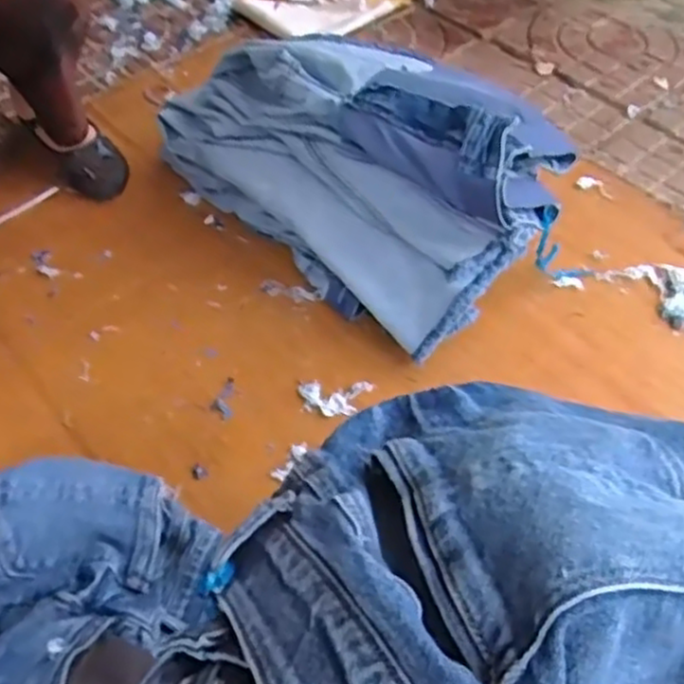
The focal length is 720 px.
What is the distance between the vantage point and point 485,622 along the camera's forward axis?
0.789ft

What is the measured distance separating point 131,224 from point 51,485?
1.579 ft

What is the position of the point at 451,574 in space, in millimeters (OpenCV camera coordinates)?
(39, 83, 260)

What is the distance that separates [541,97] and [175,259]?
2.173ft

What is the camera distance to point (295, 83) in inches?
32.70

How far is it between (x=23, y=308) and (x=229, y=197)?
0.30 metres

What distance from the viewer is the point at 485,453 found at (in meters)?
0.31

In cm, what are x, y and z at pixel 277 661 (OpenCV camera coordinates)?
(-2.3, 11.5, 26.0)

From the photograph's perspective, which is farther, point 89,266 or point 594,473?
point 89,266

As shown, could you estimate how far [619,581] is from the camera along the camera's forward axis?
226 millimetres

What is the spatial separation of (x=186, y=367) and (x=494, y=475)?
1.904 feet

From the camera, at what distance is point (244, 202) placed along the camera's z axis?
94.7cm

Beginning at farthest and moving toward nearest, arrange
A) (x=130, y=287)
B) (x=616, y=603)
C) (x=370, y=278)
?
1. (x=130, y=287)
2. (x=370, y=278)
3. (x=616, y=603)

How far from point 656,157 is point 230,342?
69.4 centimetres

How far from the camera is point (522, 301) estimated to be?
0.87 metres

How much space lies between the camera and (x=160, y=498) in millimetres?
674

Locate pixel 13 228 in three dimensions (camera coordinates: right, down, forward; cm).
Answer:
(-45.7, -15.8, 100.7)

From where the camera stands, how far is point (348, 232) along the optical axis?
0.84 m

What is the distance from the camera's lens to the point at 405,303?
81.5 cm

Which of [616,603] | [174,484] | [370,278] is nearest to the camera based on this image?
[616,603]

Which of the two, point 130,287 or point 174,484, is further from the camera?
point 130,287

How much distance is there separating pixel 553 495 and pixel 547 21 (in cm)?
129.2

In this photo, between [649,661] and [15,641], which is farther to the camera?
[15,641]
